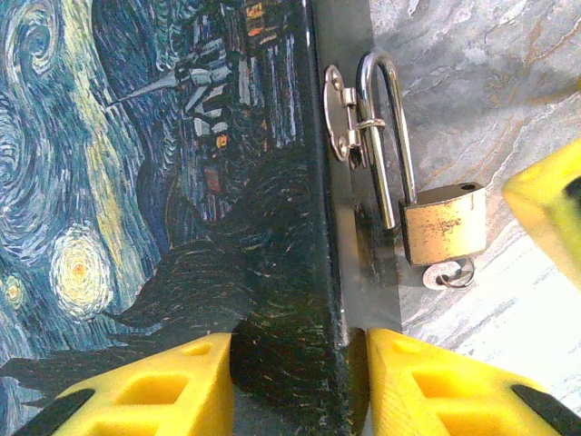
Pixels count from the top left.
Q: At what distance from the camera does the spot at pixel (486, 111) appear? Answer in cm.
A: I'd estimate 14 cm.
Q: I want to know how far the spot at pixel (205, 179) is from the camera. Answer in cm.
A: Roughly 9 cm from the viewpoint.
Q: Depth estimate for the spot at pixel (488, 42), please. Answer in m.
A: The spot at pixel (488, 42) sits about 0.14 m away.
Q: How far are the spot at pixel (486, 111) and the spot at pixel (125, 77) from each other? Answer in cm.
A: Estimated: 13 cm.
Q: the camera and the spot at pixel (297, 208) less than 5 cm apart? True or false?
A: false
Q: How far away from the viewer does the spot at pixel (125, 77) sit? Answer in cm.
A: I'd estimate 10 cm.
